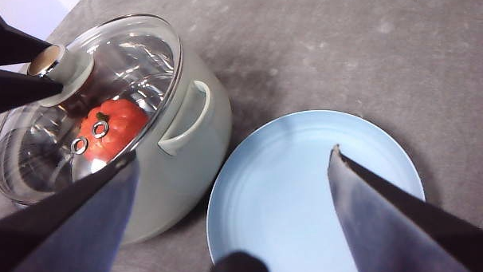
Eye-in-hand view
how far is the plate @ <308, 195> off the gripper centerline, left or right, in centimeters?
7.3 centimeters to the right.
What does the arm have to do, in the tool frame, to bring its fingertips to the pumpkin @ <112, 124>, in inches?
5.1 inches to the left; 3.9 inches down; 9.0 inches forward.
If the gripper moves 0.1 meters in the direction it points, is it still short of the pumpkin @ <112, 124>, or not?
Yes.
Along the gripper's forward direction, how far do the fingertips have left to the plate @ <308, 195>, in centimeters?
17.7 centimeters.
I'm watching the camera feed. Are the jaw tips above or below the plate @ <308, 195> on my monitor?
Above.
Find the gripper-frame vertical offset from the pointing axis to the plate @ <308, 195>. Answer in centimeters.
15.3 centimeters down.
